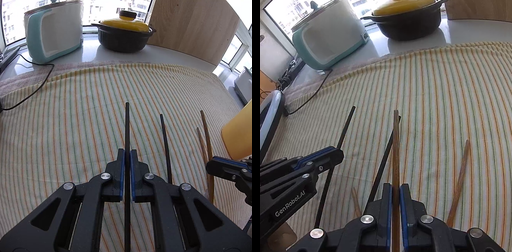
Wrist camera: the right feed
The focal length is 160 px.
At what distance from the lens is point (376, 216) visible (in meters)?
0.078

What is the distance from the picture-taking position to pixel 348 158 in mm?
212

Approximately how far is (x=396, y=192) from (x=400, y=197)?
15 millimetres

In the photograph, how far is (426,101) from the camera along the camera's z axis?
8.44 inches

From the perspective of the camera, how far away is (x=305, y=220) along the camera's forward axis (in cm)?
18.3

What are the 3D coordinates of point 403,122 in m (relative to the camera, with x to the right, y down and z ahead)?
(0.022, -0.005, 0.210)

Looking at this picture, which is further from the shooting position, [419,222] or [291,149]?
[291,149]

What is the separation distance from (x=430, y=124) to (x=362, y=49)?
28.8 cm

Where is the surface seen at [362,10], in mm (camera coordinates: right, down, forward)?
(-84, -405, 449)

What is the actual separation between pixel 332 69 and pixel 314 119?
14.3 cm

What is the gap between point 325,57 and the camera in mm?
349

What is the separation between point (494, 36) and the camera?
25.5cm

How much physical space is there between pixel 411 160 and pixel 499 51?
0.834 ft

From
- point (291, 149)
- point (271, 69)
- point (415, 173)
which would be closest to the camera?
point (415, 173)

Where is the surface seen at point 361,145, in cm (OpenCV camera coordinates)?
(-3.4, 2.6, 21.5)

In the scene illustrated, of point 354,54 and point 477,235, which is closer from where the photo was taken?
point 477,235

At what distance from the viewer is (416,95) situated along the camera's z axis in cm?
22.6

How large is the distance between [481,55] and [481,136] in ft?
0.524

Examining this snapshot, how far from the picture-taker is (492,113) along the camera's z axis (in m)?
0.171

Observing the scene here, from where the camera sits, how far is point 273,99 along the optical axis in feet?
1.046

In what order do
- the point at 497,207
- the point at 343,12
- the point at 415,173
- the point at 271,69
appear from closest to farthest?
1. the point at 497,207
2. the point at 415,173
3. the point at 343,12
4. the point at 271,69

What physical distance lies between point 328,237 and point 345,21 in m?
0.409

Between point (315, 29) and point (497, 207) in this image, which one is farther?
point (315, 29)
